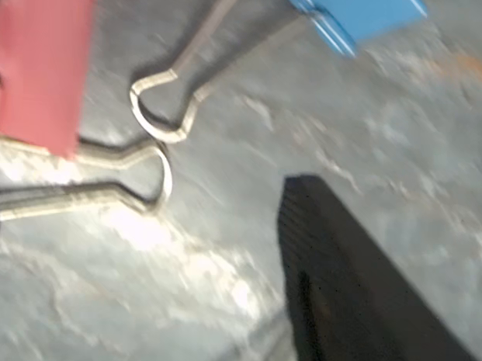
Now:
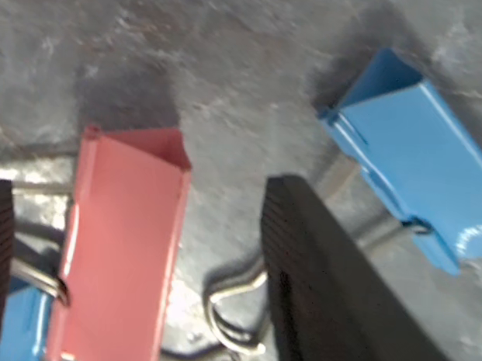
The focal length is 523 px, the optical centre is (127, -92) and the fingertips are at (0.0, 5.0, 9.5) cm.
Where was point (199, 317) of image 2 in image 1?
[127, 110]
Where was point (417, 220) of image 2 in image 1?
[318, 10]
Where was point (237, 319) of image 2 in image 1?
[161, 110]
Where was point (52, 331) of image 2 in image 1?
out of view
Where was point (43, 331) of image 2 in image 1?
out of view
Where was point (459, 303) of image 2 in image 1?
[361, 88]
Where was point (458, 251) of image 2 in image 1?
[357, 38]
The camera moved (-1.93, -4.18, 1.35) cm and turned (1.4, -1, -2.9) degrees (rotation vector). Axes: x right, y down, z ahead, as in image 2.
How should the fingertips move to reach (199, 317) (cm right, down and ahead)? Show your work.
Match in image 1: (127, 110)
Lens distortion: small
With the camera's turn undone = (127, 110) rotated by (-1.4, 1, 2.9) degrees = (126, 125)
Shift in y = 125 - 317 = -192 px
Pixels from centre = 125 - (-92) = 217 px
Depth = (focal length * move down - pixels from centre * move ahead) / shift = (523 * (-4.18) - 217 * 1.35) / (-192) = (-2186.14 - 292.95) / (-192) = -2479.09 / (-192) = 12.9 cm
Right of the camera ≈ 1.8 cm
Down from the camera ≈ 9.5 cm
From the fingertips = (right, down, depth) - fingertips = (1.8, 9.5, 12.9) - (0.0, 5.0, 9.5) = (1.8, 4.5, 3.4) cm
Between the fingers? no
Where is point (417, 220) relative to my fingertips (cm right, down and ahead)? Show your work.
Match in image 1: (318, 10)
Lens distortion: small
With the camera's turn undone = (318, 10) rotated by (-1.4, 1, 2.9) degrees = (324, 34)
Shift in y = 34 - 220 = -186 px
Pixels from centre = 34 - (-92) = 126 px
Depth = (focal length * move down - pixels from centre * move ahead) / shift = (523 * (-4.18) - 126 * 1.35) / (-186) = (-2186.14 - 170.1) / (-186) = -2356.24 / (-186) = 12.7 cm
Right of the camera ≈ 7.0 cm
Down from the camera ≈ 7.1 cm
From the fingertips = (right, down, depth) - fingertips = (7.0, 7.1, 12.7) - (0.0, 5.0, 9.5) = (7.0, 2.1, 3.2) cm
Between the fingers? no
